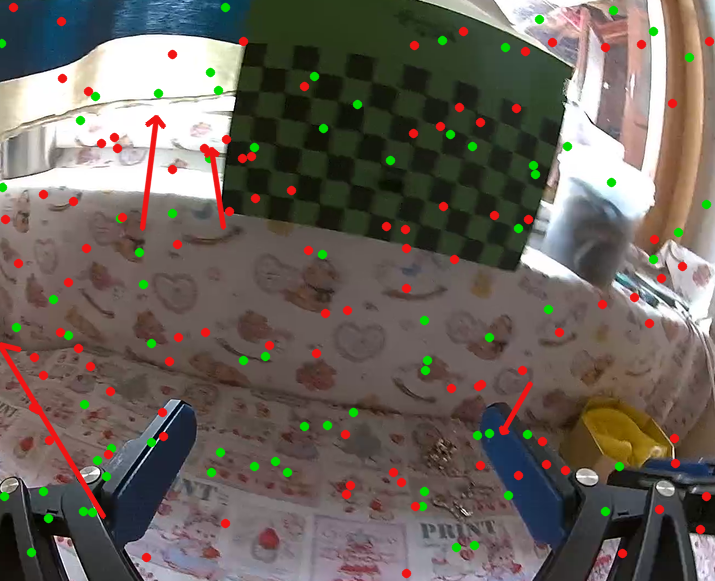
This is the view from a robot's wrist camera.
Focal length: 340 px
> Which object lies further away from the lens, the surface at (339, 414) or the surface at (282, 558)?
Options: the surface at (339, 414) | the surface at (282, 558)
the surface at (339, 414)
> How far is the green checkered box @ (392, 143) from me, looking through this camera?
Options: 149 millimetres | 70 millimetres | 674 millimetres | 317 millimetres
149 millimetres
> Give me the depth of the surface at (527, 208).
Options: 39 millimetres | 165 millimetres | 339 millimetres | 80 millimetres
165 millimetres
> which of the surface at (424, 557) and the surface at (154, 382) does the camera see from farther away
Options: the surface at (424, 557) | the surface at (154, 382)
the surface at (154, 382)
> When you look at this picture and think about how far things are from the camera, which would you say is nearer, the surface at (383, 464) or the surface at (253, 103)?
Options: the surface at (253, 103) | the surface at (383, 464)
the surface at (253, 103)
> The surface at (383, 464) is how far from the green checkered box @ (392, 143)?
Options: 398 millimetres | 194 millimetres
194 millimetres
